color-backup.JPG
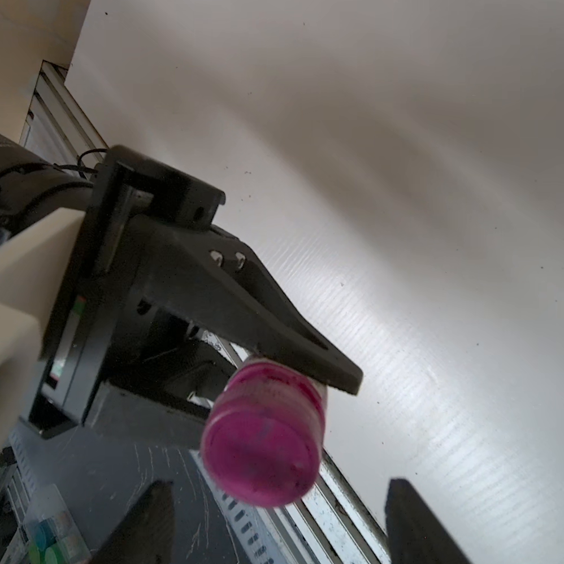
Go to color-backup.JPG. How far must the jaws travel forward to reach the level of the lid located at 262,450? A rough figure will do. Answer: 0.01 m or so.
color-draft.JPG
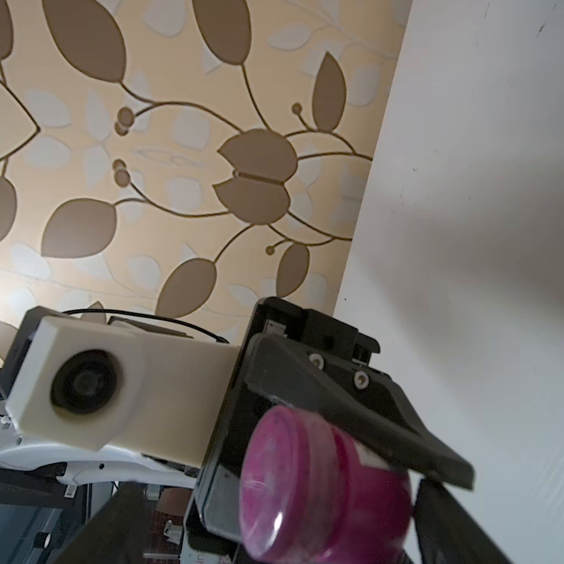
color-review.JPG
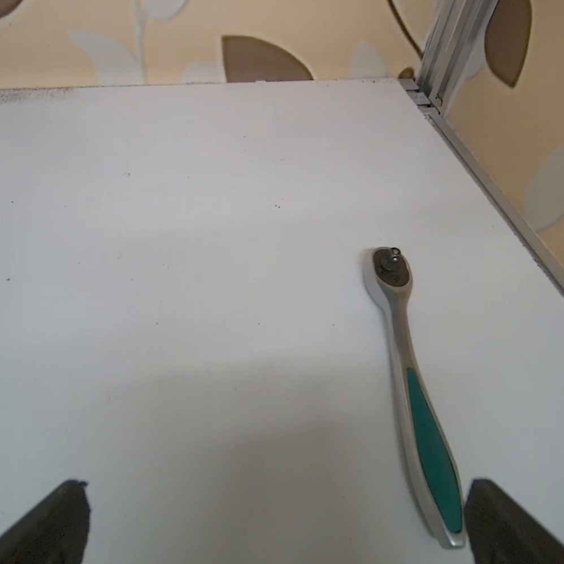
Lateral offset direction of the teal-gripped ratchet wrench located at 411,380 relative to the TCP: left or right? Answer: Right, as far as I can tell.
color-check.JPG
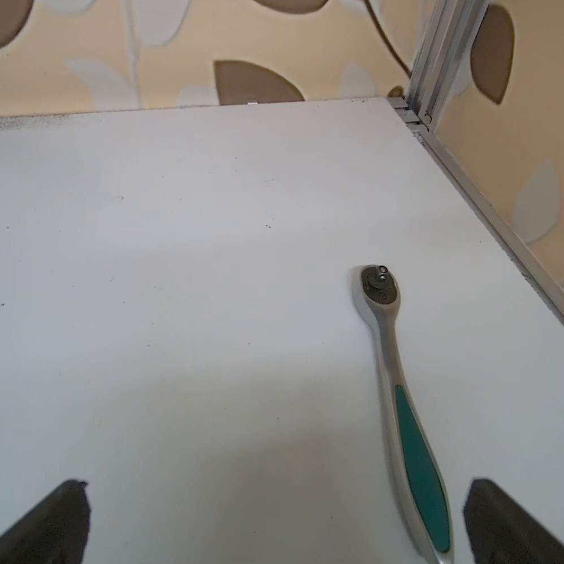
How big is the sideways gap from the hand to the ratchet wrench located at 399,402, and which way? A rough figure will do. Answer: From here, 0.07 m to the right.
